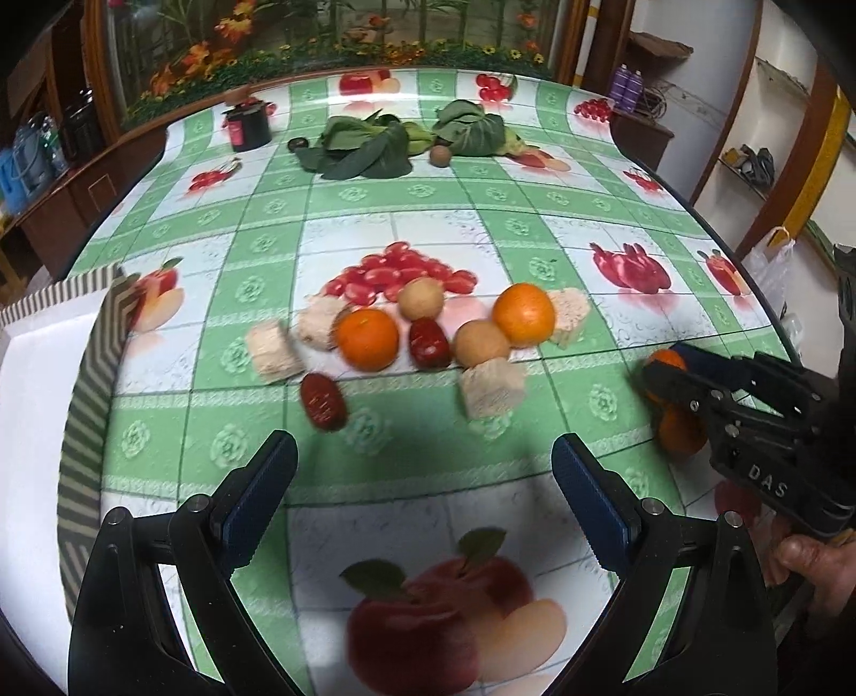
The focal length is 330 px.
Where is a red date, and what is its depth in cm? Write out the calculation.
Location: (322, 400)
Opposite edges: (312, 372), (333, 430)
Apparent size = √((333 − 312)² + (430 − 372)²) = 62 px
Physical size ≈ 2.8 cm
Depth = focal length × physical size ÷ apparent size = 330 × 2.8 ÷ 62 = 14.9 cm
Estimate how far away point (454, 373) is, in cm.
16.4
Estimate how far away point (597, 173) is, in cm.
34.5
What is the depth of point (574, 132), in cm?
42.4
